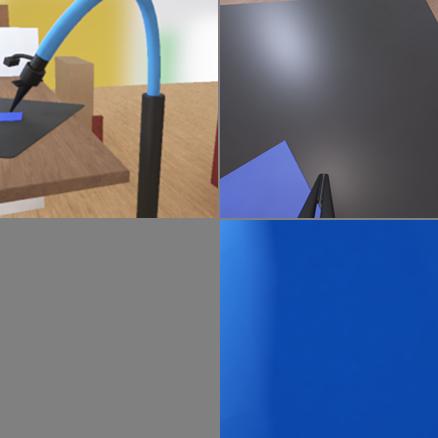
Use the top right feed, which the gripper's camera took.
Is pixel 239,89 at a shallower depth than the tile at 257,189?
Nope.

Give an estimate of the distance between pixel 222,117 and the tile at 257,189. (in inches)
3.2 in.

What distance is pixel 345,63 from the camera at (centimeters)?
18.3 cm.

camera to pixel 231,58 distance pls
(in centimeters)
19.5 cm.

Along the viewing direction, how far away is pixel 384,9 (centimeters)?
21.7 cm.

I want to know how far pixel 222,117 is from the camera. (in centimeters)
16.5 cm.

